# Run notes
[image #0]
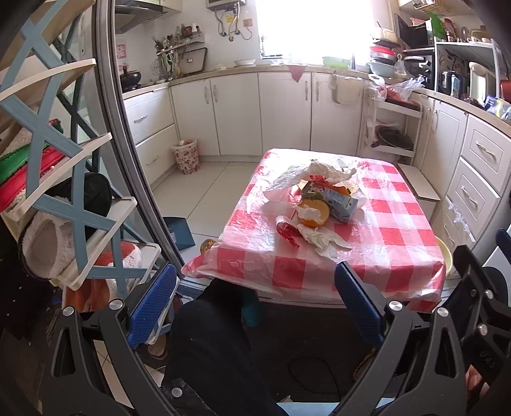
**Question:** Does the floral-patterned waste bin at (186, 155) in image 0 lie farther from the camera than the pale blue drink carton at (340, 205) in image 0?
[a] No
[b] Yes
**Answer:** b

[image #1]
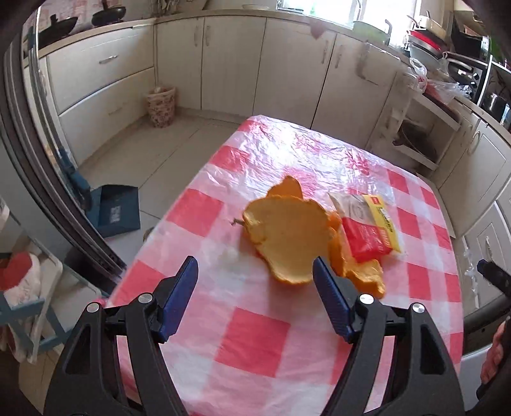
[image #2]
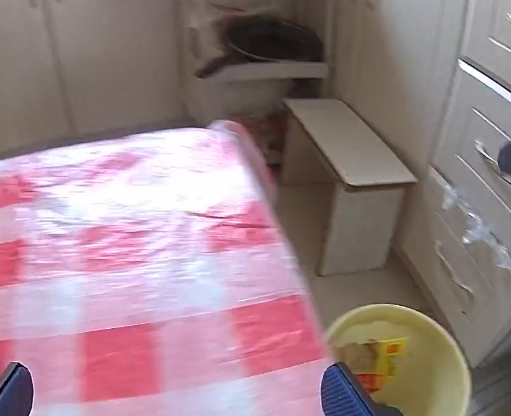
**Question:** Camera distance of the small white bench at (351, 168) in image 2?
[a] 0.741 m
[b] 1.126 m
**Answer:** a

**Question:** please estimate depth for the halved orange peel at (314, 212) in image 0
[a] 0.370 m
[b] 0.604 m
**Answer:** a

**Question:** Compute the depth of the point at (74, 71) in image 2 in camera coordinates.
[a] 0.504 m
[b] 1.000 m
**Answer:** b

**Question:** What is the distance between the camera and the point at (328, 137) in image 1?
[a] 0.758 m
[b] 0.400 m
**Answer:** b

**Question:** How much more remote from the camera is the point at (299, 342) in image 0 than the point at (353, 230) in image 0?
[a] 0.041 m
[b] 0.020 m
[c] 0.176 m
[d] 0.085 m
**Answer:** c

